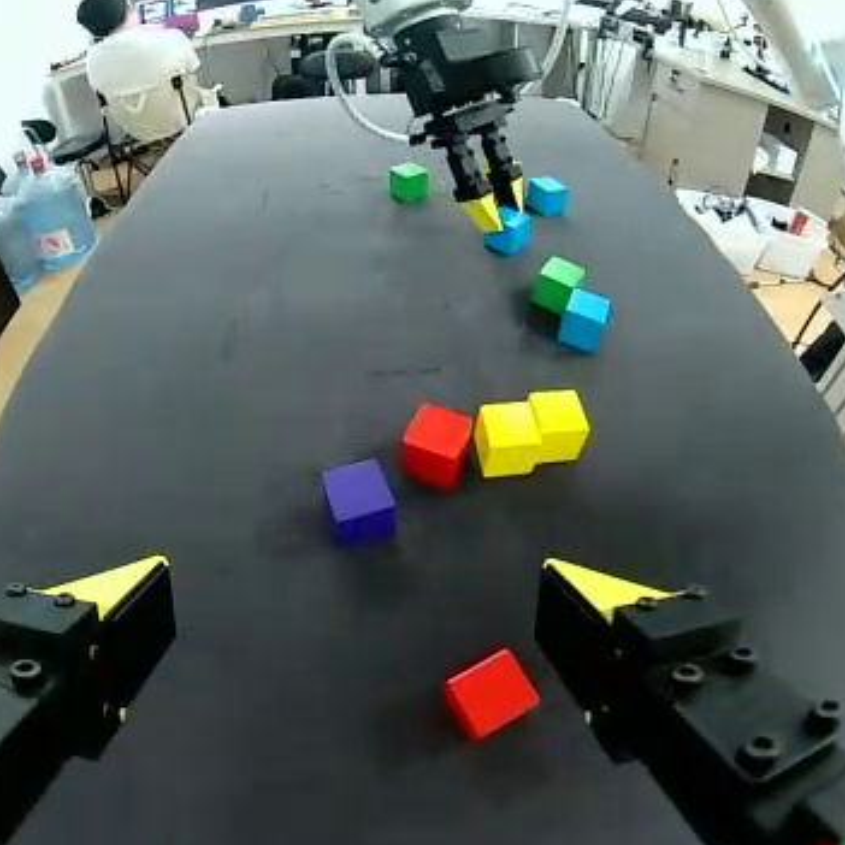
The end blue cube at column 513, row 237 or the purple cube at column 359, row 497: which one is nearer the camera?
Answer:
The purple cube, by the look of it.
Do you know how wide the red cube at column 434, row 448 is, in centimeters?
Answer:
That'd be about 3 cm.
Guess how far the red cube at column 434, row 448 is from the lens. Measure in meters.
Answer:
Looks like 0.26 m.
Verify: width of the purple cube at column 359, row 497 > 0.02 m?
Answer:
Yes.
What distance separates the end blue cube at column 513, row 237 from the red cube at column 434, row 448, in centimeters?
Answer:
Approximately 25 cm.
